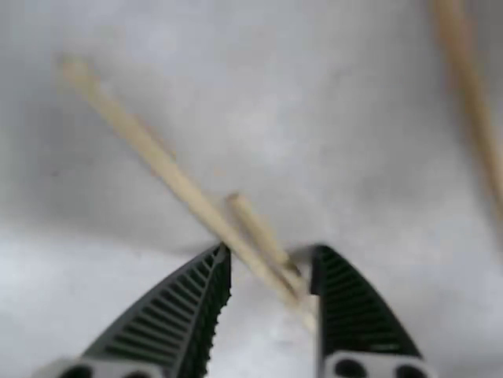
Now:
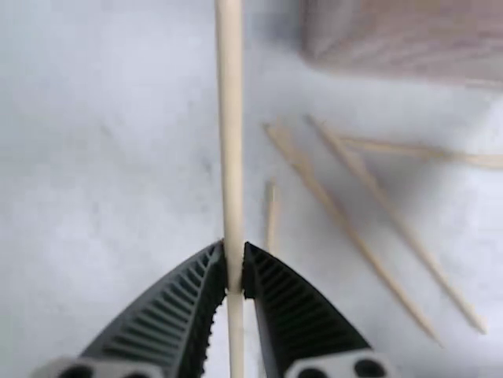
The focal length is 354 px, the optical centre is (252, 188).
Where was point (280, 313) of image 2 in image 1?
on the gripper
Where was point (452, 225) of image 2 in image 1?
out of view
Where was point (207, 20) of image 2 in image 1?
out of view
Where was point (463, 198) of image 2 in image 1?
out of view
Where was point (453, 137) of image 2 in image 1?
out of view
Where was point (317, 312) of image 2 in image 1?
on the gripper
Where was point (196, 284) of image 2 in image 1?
on the gripper
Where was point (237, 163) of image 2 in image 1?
moved
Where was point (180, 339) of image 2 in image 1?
on the gripper
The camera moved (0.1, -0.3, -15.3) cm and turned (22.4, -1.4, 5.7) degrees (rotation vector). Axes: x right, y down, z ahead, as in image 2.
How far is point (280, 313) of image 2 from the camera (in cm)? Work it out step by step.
Same point in image 1: it moves with the camera, so can't triangulate
Depth by eye ≈ 9.4 cm
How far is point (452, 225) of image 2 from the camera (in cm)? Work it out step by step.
Same point in image 1: out of view, so can't triangulate
Depth by eye ≈ 23.3 cm
